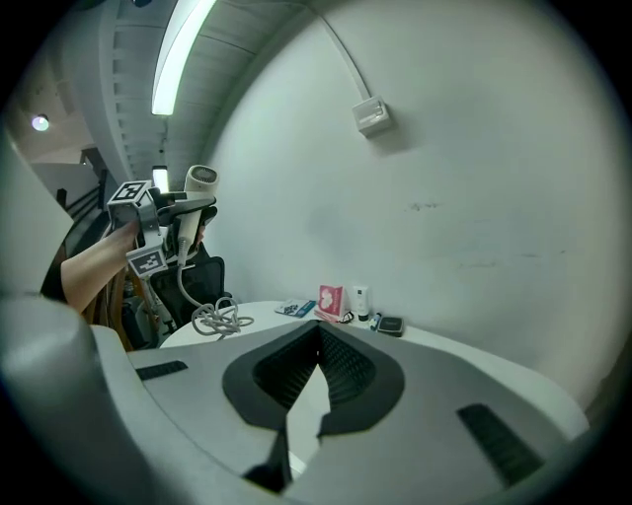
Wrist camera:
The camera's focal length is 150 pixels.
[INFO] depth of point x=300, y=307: 0.565 metres.
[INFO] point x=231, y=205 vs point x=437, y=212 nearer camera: Point x=437, y=212.
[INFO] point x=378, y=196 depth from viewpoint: 0.364 metres.
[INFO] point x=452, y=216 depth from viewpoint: 0.259 metres.
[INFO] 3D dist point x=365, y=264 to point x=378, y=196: 0.194 metres.
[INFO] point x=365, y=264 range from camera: 0.424 metres.
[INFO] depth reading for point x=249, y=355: 0.062 metres.
